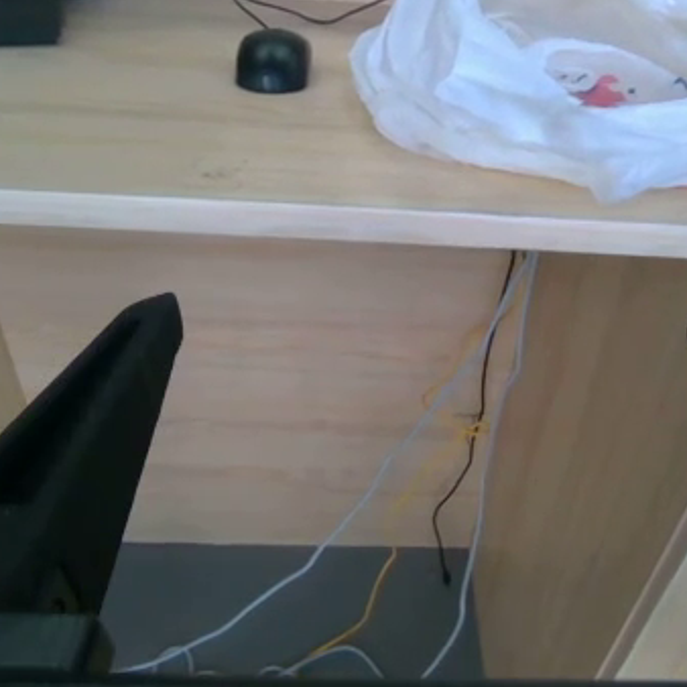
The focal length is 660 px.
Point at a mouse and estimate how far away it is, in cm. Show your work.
Position in the image: (273, 72)
Opposite edges: (238, 60), (309, 60)
Apparent span = 309 − 238 = 71 px
Physical span ≈ 4.7 cm
Depth = focal length × physical span / apparent span = 660 × 4.7 / 71 = 43.7 cm
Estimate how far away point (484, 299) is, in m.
0.868
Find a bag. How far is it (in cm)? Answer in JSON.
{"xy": [606, 76], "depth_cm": 43.9}
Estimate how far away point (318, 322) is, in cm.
89.6
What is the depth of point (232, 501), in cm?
114.1
